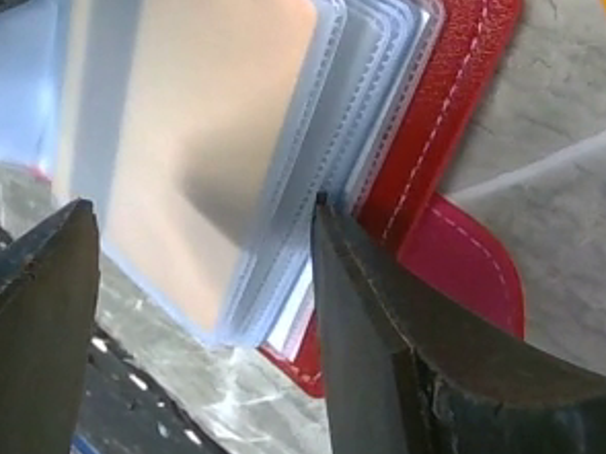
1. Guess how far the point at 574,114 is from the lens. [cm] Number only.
12.2
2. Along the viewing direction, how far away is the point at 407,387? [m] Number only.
0.075
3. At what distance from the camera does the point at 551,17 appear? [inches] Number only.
4.6
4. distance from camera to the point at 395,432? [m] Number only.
0.078
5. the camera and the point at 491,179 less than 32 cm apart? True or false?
True.
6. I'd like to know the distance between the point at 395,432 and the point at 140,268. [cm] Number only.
11.4
